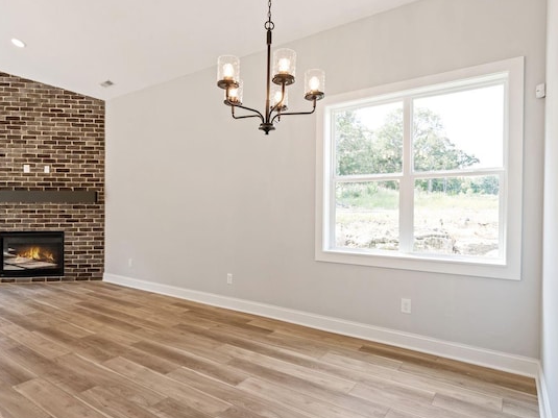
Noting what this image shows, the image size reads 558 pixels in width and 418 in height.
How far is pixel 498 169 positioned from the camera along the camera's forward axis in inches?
113

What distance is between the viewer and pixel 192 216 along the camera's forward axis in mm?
4617

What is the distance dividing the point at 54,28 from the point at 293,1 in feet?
9.32

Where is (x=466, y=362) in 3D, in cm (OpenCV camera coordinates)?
(148, 122, 287)

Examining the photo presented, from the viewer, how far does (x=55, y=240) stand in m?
5.63

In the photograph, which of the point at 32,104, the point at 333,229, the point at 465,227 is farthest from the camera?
the point at 32,104

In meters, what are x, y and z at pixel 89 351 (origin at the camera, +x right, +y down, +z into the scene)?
(-1.59, 1.20, 2.87)

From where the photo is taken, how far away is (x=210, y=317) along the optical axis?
3.90 m

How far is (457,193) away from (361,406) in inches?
73.9

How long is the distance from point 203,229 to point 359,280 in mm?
2089

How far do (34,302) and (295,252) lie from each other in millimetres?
3397

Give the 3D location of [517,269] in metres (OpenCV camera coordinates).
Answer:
(1.76, 0.45, 2.71)

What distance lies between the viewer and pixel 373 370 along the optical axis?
2.70 metres

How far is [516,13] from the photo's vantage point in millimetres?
2729

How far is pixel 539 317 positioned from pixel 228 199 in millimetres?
3110

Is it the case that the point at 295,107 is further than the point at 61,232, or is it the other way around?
the point at 61,232

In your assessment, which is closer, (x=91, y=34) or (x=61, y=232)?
(x=91, y=34)

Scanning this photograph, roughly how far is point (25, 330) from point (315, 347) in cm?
278

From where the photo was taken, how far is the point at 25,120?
550 centimetres

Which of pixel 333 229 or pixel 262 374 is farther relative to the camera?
pixel 333 229

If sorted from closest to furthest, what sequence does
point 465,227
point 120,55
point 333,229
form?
1. point 465,227
2. point 333,229
3. point 120,55

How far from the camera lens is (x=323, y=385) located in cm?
246

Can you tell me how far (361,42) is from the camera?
341cm
